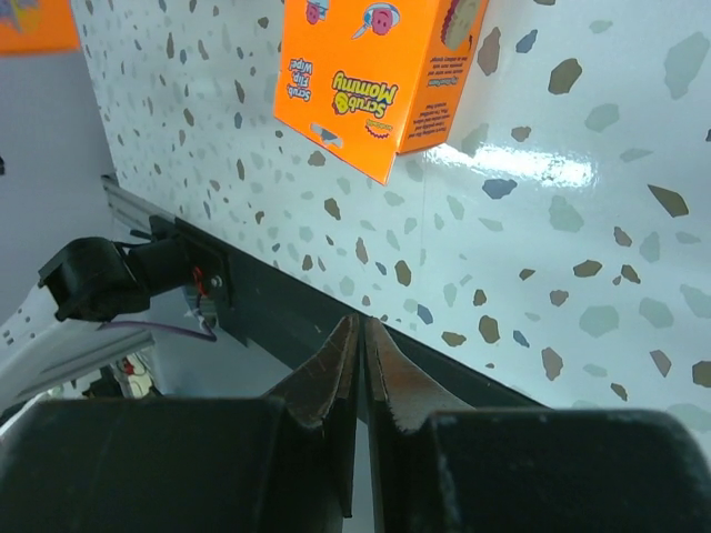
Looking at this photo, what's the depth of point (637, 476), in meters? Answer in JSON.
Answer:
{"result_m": 0.03}
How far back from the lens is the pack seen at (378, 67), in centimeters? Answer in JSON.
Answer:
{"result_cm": 21}
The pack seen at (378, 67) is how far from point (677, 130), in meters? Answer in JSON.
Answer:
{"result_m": 0.13}
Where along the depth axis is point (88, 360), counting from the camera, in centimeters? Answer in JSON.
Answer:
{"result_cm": 76}
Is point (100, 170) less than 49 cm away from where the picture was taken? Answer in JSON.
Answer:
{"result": false}
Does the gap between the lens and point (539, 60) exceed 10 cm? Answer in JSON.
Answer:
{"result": true}
